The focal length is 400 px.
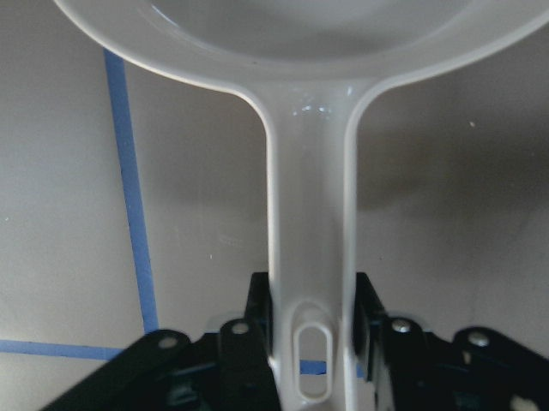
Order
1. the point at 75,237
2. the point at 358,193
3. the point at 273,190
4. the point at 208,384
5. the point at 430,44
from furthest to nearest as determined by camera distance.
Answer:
1. the point at 75,237
2. the point at 358,193
3. the point at 430,44
4. the point at 273,190
5. the point at 208,384

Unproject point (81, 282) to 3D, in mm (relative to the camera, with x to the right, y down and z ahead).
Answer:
(-121, 48, 243)

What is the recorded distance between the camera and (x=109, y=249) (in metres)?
0.235

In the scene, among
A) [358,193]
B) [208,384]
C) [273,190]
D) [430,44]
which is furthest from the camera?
[358,193]

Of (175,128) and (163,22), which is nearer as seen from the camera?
(163,22)

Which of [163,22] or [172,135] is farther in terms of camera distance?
[172,135]

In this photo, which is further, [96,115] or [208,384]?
[96,115]

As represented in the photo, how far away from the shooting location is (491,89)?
0.619ft

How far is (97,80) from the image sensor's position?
206mm

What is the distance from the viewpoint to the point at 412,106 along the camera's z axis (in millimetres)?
195

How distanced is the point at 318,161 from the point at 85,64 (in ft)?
0.452

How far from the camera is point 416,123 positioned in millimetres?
197

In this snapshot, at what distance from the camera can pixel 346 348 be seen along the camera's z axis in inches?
5.75

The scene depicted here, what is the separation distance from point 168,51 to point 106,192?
89 mm

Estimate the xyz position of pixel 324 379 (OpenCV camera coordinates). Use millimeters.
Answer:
(26, 104, 238)

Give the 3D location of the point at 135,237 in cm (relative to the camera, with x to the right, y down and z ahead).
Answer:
(-8.4, 1.9, 23.1)

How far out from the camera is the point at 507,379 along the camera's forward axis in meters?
0.092

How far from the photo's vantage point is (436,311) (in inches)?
8.86

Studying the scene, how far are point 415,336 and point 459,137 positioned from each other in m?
0.126

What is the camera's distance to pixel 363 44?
0.610ft

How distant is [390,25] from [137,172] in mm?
148

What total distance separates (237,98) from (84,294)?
0.502 feet

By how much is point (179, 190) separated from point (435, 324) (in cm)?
16.2
